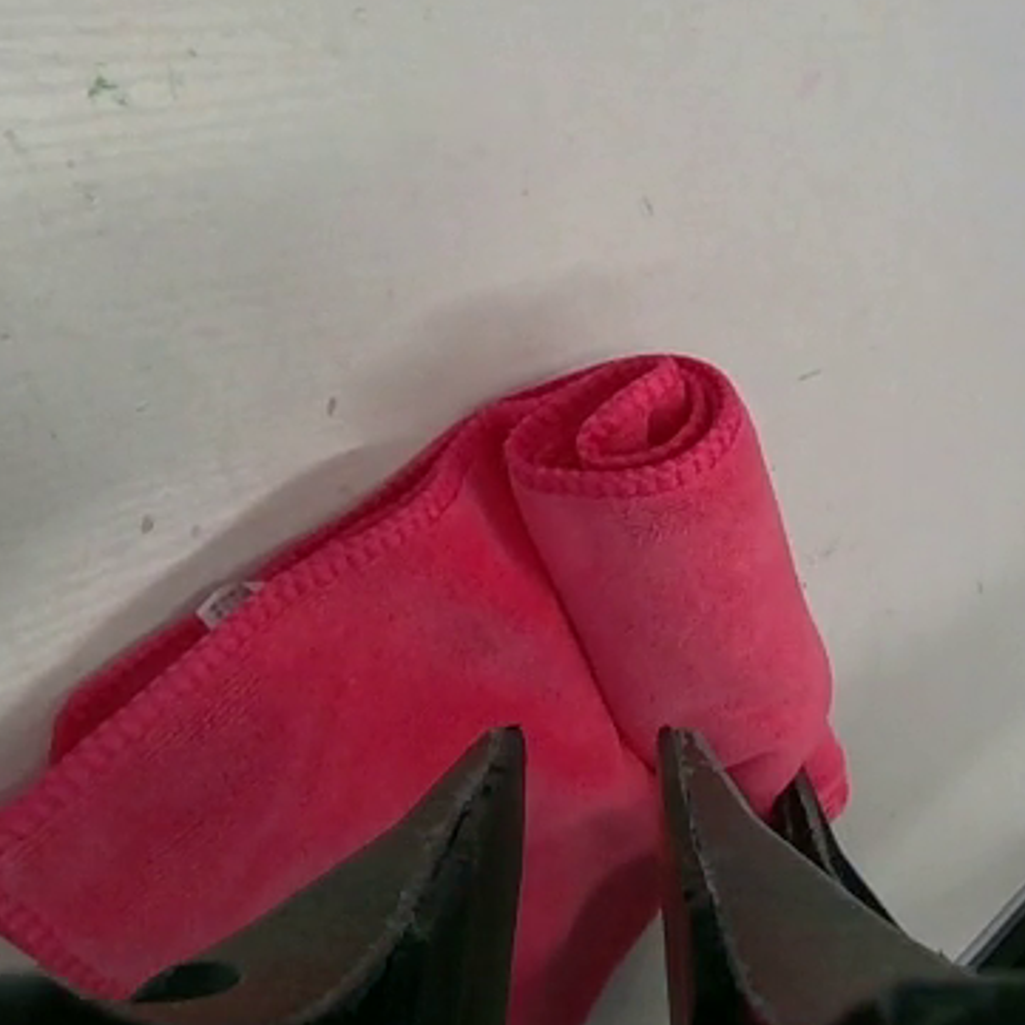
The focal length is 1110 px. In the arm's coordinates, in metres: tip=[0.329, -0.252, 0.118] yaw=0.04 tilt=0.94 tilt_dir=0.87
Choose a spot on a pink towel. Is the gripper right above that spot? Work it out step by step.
Pink towel: at (569, 574)
Going straight down, the gripper lands at: (305, 617)
Gap right in the image ≈ 0.055 m
Gap up in the image ≈ 0.002 m
Image right, in the arm's axes = (cos(yaw), sin(yaw)) = (cos(0.04), sin(0.04)) = (0.999, 0.040)
Image up, in the arm's axes = (-sin(yaw), cos(yaw)) = (-0.040, 0.999)
Move = gap right × image right + gap up × image up = 0.055 × (0.999, 0.040) + 0.002 × (-0.040, 0.999) = (0.055, 0.004) m
Target = tip + move = (0.329, -0.252) + (0.055, 0.004) = (0.384, -0.248) m
Length of the move = √(0.055² + 0.004²) = 0.055 m
Lined up (within 0.02 m)? 0.055 ≥ 0.02, so no
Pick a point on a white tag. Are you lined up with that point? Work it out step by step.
White tag: at (228, 594)
Going straight down, the gripper lands at: (305, 617)
Gap right in the image ≈ -0.011 m
Gap up in the image ≈ 0.004 m
Image right, in the arm's axes = (cos(yaw), sin(yaw)) = (cos(0.04), sin(0.04)) = (0.999, 0.040)
Image up, in the arm's axes = (-sin(yaw), cos(yaw)) = (-0.040, 0.999)
Move = gap right × image right + gap up × image up = -0.011 × (0.999, 0.040) + 0.004 × (-0.040, 0.999) = (-0.011, 0.004) m
Target = tip + move = (0.329, -0.252) + (-0.011, 0.004) = (0.318, -0.248) m
Length of the move = √((-0.011)² + 0.004²) = 0.012 m
Lined up (within 0.02 m)? 0.012 < 0.02, so yes
